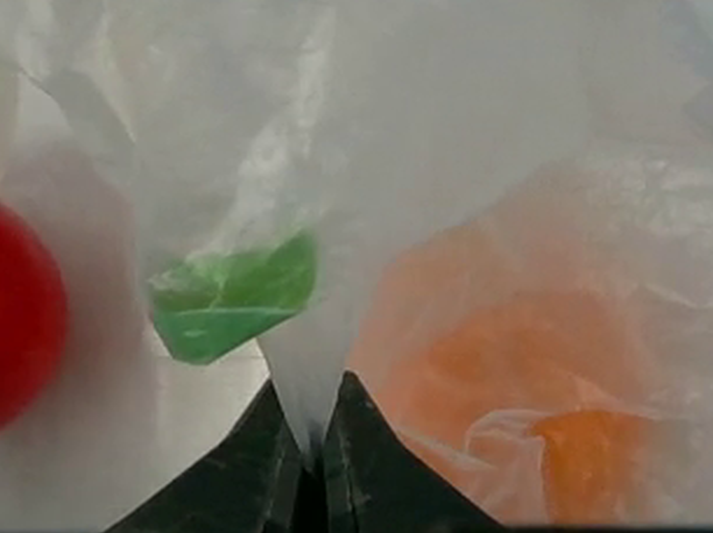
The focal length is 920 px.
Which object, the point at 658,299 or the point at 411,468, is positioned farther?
the point at 658,299

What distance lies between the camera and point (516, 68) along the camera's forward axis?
0.259 meters

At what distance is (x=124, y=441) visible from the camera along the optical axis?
0.905ft

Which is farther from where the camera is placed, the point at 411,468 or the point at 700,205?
the point at 700,205

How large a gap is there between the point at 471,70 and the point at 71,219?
0.443ft

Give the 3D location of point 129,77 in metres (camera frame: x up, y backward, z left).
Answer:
(0.053, -0.254, 0.063)

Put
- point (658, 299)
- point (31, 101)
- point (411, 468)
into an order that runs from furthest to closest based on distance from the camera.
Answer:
1. point (31, 101)
2. point (658, 299)
3. point (411, 468)

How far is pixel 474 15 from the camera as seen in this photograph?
25.8 cm

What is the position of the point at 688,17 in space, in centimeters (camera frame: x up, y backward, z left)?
(7.2, -26.5, -9.6)

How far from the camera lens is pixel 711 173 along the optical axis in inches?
9.84

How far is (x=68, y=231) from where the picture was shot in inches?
11.44

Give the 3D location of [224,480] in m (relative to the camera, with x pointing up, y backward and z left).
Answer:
(-0.022, -0.093, 0.013)

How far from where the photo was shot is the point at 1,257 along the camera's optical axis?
0.830ft

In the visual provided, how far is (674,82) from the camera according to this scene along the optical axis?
0.257 metres

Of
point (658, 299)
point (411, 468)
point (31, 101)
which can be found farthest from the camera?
point (31, 101)

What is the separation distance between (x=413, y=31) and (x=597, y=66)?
0.053m

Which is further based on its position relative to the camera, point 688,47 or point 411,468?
point 688,47

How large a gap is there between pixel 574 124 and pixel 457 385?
3.16 inches

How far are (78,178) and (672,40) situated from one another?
0.186 meters

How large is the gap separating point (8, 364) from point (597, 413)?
6.33 inches

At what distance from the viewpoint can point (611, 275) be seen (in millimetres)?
246

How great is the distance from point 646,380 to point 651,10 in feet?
0.350

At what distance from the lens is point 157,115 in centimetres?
25.2
